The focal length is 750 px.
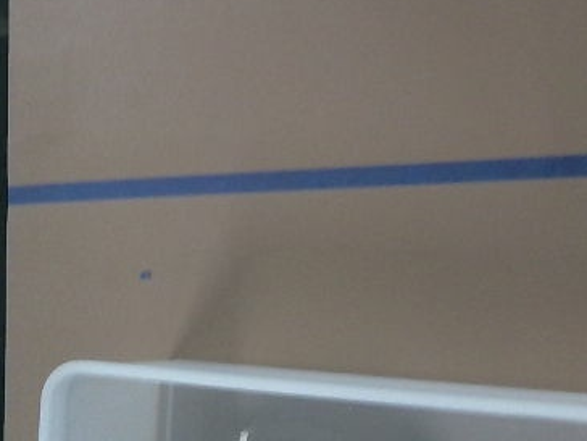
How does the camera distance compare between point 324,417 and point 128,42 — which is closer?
point 324,417

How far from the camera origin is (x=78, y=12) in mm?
391

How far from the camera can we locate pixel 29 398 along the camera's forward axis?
1.237 ft

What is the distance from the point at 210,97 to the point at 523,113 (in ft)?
0.488

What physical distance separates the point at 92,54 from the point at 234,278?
14.1 centimetres

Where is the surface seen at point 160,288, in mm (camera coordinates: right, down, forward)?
(-67, 34, 372)

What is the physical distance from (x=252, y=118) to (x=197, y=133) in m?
0.029

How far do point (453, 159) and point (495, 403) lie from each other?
136mm

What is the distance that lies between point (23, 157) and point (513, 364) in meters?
0.264

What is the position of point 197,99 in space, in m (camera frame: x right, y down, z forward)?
(-0.049, -0.061, 0.377)

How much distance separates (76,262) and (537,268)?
8.77 inches

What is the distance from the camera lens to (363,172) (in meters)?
0.360

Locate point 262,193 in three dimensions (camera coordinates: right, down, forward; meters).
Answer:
(-0.016, -0.013, 0.368)

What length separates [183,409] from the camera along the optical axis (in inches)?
14.31

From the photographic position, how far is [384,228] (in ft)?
1.169

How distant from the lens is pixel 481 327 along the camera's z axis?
0.345m

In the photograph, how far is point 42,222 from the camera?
1.262 ft

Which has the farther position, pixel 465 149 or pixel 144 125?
pixel 144 125

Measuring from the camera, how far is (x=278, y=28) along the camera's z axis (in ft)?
1.223

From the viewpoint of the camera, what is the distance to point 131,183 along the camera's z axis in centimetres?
37.9
